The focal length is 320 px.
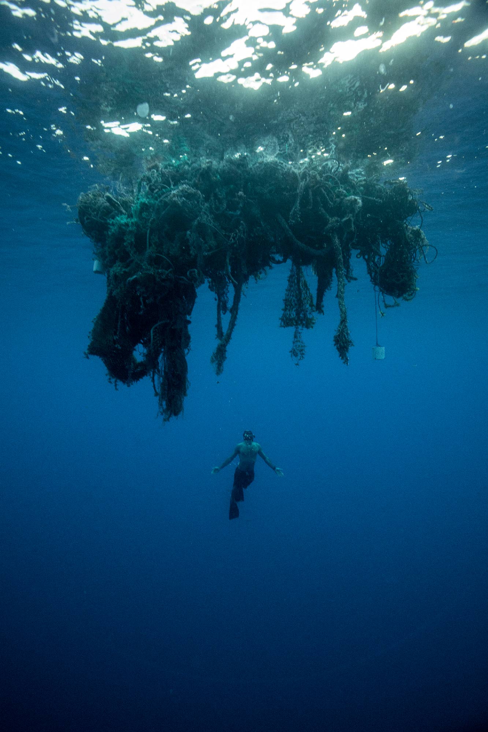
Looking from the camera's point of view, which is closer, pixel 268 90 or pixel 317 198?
pixel 317 198

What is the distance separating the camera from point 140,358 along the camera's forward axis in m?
4.91

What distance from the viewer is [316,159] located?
14.7 feet

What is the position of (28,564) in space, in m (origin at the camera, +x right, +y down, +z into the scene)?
(-10.11, 9.31, 14.83)

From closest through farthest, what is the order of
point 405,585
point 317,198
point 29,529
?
1. point 317,198
2. point 405,585
3. point 29,529

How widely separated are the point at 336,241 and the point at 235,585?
612 inches

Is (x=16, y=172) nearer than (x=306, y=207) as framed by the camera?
No

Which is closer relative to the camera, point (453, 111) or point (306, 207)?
point (306, 207)

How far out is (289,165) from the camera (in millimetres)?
3895

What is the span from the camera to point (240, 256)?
14.1 feet

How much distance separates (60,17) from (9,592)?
18102 millimetres

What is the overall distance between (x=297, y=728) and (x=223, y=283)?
11.9 metres

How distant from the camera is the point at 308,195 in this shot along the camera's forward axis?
3.87 metres

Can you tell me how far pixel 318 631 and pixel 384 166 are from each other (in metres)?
15.6

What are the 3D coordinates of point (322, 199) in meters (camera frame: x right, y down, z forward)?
(0.99, -2.10, 3.98)

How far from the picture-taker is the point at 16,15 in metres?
4.75

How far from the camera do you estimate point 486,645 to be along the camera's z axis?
10852 millimetres

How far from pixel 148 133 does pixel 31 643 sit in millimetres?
15750

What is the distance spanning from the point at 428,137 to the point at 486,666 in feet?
52.6

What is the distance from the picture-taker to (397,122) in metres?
6.97

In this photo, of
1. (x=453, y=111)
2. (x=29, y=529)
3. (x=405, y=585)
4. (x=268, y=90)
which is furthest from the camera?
(x=29, y=529)

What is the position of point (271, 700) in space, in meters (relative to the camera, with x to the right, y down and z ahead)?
(0.82, 9.99, 9.46)

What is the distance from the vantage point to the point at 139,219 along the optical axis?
3.94 meters
